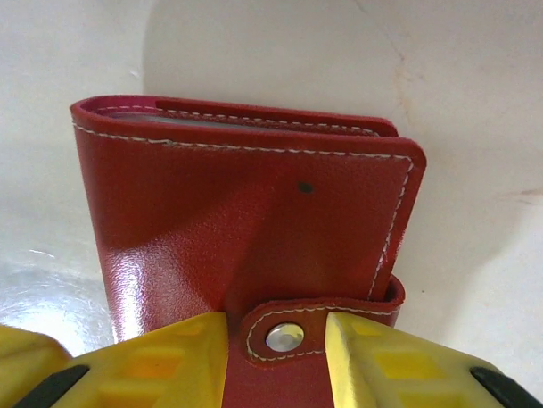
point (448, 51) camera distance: 73 mm
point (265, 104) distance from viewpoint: 83 mm
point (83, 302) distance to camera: 123 mm
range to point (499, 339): 106 mm
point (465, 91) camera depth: 76 mm
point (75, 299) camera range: 123 mm
